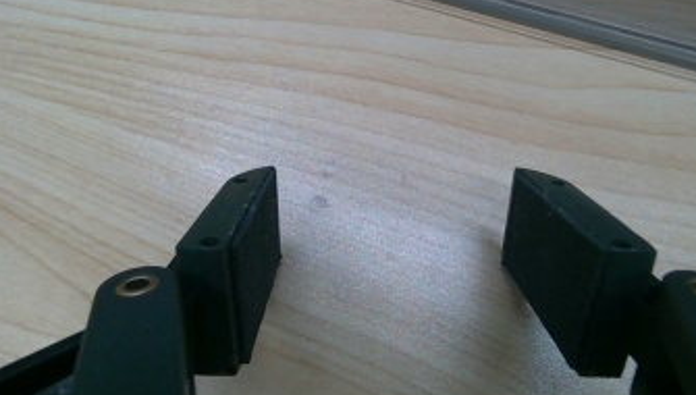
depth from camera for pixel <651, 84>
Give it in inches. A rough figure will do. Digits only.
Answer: 5
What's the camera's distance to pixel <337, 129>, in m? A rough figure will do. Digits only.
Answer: 0.13
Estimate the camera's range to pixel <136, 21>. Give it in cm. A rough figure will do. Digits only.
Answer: 15
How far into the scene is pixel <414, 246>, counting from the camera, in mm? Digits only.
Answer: 112
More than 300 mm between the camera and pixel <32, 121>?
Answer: no
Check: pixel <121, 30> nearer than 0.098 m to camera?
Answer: no
